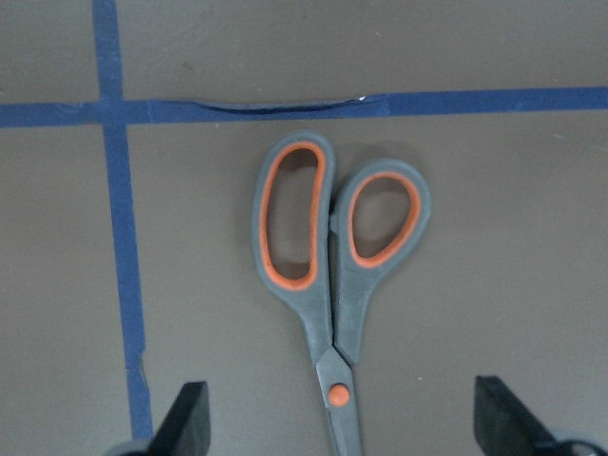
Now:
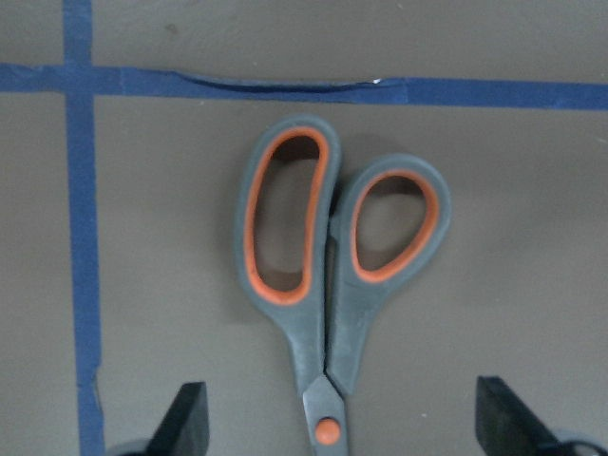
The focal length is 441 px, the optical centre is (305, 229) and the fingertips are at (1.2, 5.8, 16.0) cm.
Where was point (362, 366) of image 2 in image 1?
[364, 338]
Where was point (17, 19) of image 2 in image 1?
[59, 65]
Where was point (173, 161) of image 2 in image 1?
[195, 176]
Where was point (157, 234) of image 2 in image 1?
[186, 237]
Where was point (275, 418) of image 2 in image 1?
[294, 387]
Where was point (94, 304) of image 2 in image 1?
[137, 298]
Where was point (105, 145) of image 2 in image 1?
[139, 166]
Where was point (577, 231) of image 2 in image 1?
[542, 215]
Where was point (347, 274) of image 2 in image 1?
[347, 261]
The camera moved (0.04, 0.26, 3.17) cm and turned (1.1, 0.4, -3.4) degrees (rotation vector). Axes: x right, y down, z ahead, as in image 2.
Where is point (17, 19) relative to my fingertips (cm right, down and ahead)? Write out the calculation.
Same point in image 1: (59, 65)
Lens distortion: small
Without the rotation = (59, 65) rotated by (-1.1, -0.4, 3.4) degrees = (67, 60)
Shift in x = 67 − 17 = 50 px
Pixels from centre = 67 − 305 = -238 px
Depth = (focal length × move right − pixels from centre × move ahead) / shift = (441 × 0.04 − (-238) × 3.17) / 50 = (17.64 − (-754.46)) / 50 = 772.1 / 50 = 15.4 cm
Right of the camera = (x − centre x) × depth / focal length = (17 − 305) × 15.4 / 441 = -10.1 cm
Down from the camera = (y − centre y) × depth / focal length = (19 − 229) × 15.4 / 441 = -7.3 cm
Offset = (right, down, depth) − fingertips = (-10.1, -7.3, 15.4) − (1.2, 5.8, 16.0) = (-11.3, -13.1, -0.6) cm
Between the fingers? no
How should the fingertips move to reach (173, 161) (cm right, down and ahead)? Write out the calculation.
Same point in image 1: (195, 176)
Lens distortion: small
Without the rotation = (195, 176) rotated by (-1.1, -0.4, 3.4) degrees = (195, 178)
Shift in x = 195 − 173 = 22 px
Pixels from centre = 195 − 305 = -110 px
Depth = (focal length × move right − pixels from centre × move ahead) / shift = (441 × 0.04 − (-110) × 3.17) / 22 = (17.64 − (-348.7)) / 22 = 366.34 / 22 = 16.7 cm
Right of the camera = (x − centre x) × depth / focal length = (173 − 305) × 16.7 / 441 = -5.0 cm
Down from the camera = (y − centre y) × depth / focal length = (161 − 229) × 16.7 / 441 = -2.6 cm
Offset = (right, down, depth) − fingertips = (-5.0, -2.6, 16.7) − (1.2, 5.8, 16.0) = (-6.2, -8.4, 0.7) cm
Between the fingers? no
